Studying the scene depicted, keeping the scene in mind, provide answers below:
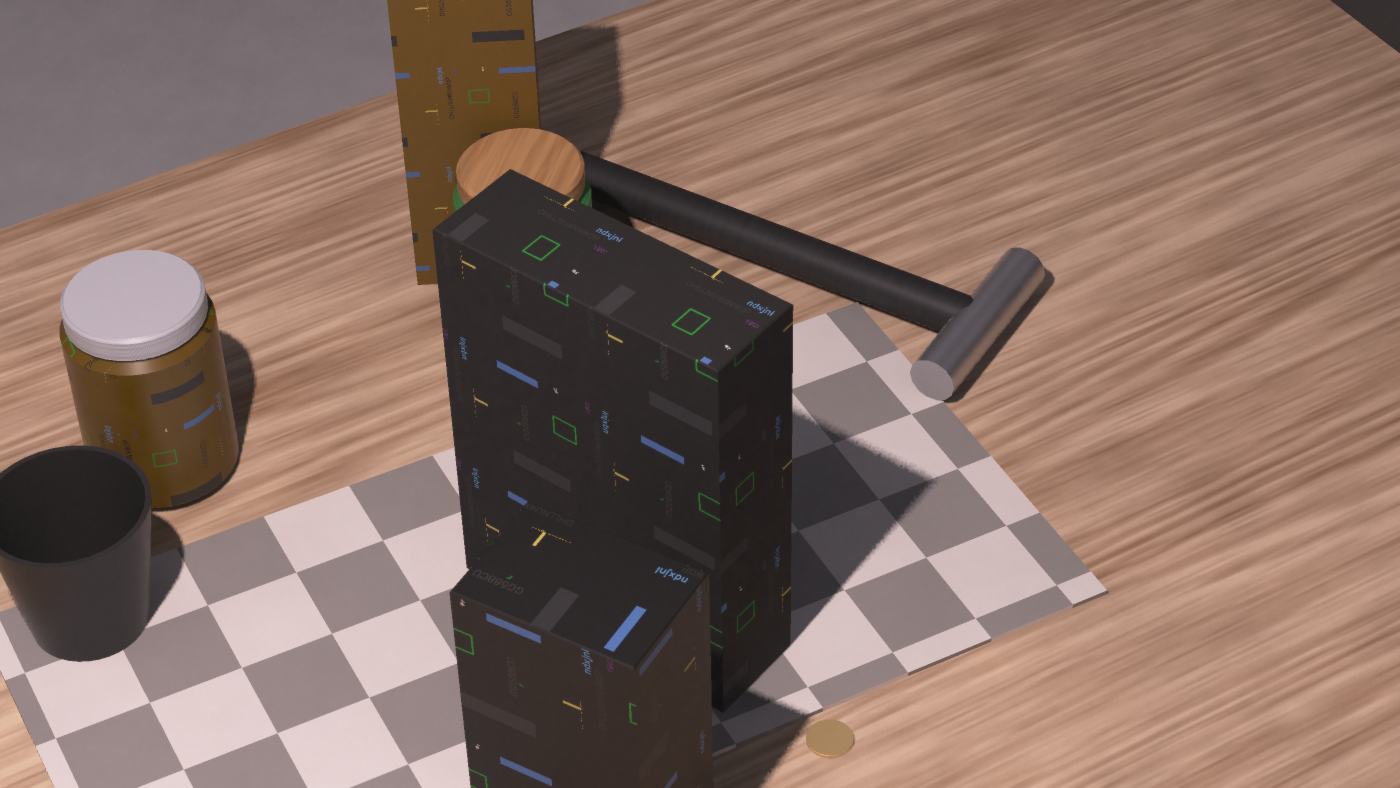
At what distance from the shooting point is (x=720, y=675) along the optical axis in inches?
55.26

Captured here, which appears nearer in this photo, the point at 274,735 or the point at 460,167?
the point at 274,735

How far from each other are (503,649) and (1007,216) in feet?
1.827

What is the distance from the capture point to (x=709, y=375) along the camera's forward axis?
1273mm

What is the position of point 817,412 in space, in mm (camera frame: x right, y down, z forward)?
(64, 10, 1579)

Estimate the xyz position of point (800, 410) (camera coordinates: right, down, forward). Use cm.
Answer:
(5.5, 0.9, 158.0)

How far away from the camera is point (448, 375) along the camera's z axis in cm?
140.4

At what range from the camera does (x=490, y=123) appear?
5.219ft

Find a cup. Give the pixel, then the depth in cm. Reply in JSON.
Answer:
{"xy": [74, 525], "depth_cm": 147.4}

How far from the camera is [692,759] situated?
1.324 meters

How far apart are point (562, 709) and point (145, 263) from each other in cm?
38.1

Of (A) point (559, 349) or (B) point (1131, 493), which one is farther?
(B) point (1131, 493)

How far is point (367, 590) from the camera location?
1.487 m

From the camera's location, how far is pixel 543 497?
1.413 meters

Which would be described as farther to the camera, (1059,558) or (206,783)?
(1059,558)

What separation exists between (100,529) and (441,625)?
0.180 meters

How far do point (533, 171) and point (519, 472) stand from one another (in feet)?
0.705

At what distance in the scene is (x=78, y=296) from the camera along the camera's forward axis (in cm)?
147.9

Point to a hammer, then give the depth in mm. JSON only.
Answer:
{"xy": [839, 270], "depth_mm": 1632}
